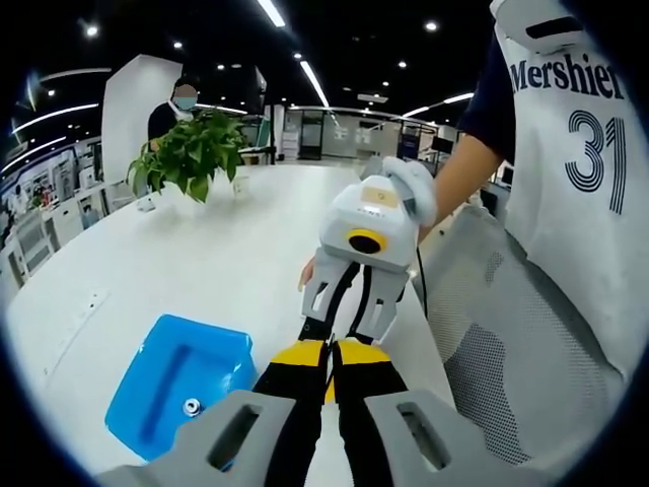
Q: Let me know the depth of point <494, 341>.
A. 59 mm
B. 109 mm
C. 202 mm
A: C
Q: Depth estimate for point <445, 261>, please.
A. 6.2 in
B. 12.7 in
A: B
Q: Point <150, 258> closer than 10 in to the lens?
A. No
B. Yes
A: A
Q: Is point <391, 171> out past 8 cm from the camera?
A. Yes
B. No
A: A
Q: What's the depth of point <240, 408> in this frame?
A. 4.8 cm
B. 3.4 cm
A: A
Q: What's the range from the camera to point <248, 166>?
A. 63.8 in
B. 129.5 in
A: A
